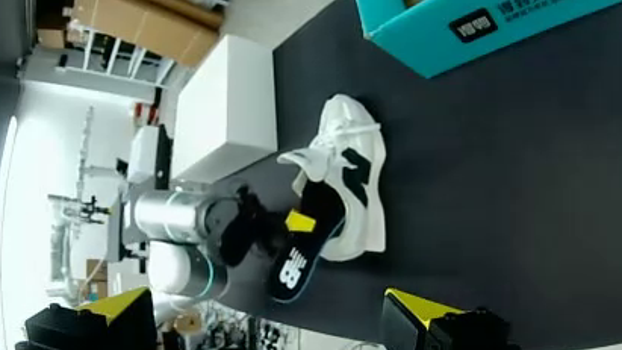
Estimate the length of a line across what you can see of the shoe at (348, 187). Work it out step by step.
Real span ≈ 24.2 cm
Endpoints: (319, 121), (377, 252)
Span in pixels = √((377 − 319)² + (252 − 121)²) = 143 px
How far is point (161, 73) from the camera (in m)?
4.779
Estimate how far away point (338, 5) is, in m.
0.635
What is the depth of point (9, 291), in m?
3.211
